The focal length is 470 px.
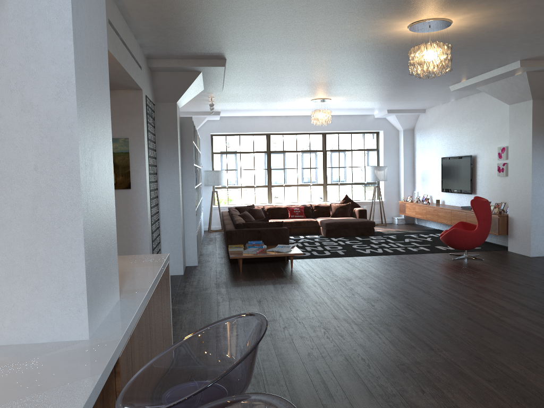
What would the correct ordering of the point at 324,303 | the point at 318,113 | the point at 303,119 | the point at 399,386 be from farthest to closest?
the point at 303,119, the point at 318,113, the point at 324,303, the point at 399,386

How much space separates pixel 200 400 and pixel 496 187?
29.7 feet

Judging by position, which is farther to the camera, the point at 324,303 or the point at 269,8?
the point at 324,303

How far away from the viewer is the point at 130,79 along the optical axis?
494 centimetres

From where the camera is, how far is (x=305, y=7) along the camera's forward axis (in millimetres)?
4328

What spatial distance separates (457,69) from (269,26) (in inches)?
147

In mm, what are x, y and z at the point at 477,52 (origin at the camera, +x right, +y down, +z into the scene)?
(2700, -1989, 6179)

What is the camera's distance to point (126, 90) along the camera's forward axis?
18.2ft

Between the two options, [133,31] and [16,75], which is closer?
[16,75]

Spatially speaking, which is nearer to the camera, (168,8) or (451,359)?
(451,359)

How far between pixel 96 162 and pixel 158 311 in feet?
4.11

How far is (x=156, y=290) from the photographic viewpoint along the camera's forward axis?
294 centimetres

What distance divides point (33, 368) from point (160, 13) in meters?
3.65

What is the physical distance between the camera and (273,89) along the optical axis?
8548mm

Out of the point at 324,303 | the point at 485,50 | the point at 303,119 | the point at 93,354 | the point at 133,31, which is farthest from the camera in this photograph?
the point at 303,119

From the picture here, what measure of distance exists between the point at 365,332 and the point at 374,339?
187mm

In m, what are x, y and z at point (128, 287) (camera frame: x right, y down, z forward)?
(-0.81, 0.47, 2.67)

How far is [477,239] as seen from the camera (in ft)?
24.5

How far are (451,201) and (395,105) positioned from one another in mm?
2587

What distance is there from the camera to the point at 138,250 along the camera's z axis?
5677 millimetres

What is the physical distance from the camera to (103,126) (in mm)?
2188

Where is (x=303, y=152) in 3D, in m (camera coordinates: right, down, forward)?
(0.88, -1.42, 13.05)

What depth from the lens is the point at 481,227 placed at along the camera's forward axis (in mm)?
7430
